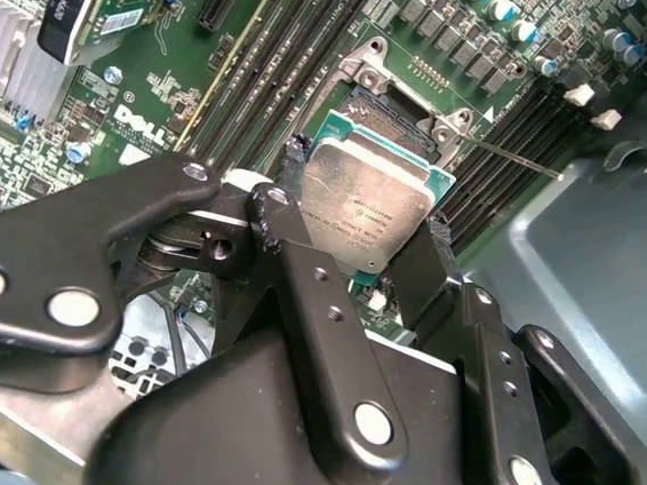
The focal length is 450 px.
> I want the one farther from the camera, the surface at x=517, y=482 or the surface at x=197, y=352.
A: the surface at x=517, y=482
B: the surface at x=197, y=352
B
> What depth would a depth sensor at the camera report for the surface at x=64, y=28?
A: 8.5 inches
B: 13.6 inches
C: 3.4 inches
D: 5.4 inches
D
> How much depth separates the surface at x=241, y=378 from the surface at x=216, y=120?
A: 11.1 inches
B: 5.9 inches
B
> need distance the surface at x=140, y=47 to the surface at x=241, y=378
A: 1.8 inches
B: 0.9 inches
C: 7.4 inches
D: 3.7 inches
C
